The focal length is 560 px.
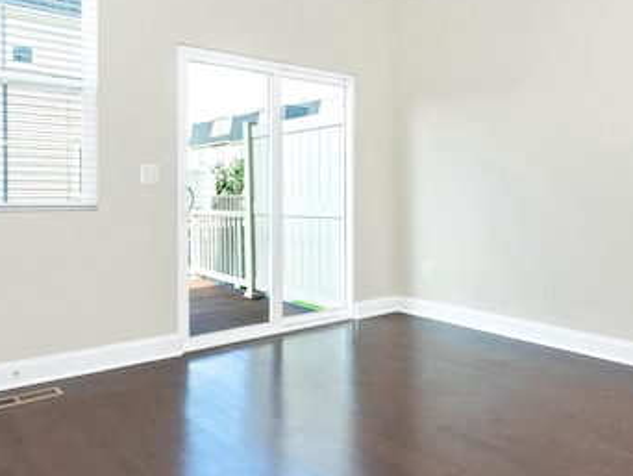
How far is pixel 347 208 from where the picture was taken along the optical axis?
4925mm

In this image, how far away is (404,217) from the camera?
16.8 ft

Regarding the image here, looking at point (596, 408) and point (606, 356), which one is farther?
point (606, 356)

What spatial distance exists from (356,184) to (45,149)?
2.43 meters

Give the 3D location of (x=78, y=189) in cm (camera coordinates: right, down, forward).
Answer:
(-144, -31, 356)

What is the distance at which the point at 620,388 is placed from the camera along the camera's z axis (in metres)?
3.13

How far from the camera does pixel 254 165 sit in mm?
4785

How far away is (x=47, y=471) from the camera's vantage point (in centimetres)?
243

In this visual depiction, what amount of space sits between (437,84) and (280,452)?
335cm

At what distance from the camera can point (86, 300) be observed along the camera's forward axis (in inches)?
142

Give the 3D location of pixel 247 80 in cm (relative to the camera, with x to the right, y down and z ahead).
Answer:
(-54, -125, 441)

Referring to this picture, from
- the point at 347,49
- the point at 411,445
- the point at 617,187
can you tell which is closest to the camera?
the point at 411,445

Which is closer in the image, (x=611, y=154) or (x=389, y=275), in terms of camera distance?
(x=611, y=154)

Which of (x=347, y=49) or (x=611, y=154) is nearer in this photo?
(x=611, y=154)

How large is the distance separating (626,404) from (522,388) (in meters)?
0.54

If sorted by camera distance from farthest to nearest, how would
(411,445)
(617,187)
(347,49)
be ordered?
1. (347,49)
2. (617,187)
3. (411,445)

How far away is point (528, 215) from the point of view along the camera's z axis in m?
4.03

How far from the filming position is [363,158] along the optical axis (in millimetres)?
4941

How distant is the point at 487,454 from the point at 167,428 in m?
1.48

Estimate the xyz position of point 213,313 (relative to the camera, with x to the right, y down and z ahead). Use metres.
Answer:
(-0.86, 0.63, 4.96)

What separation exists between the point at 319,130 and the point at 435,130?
1.03 metres

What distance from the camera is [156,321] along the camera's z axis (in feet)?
12.7

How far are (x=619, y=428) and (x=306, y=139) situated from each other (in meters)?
3.34
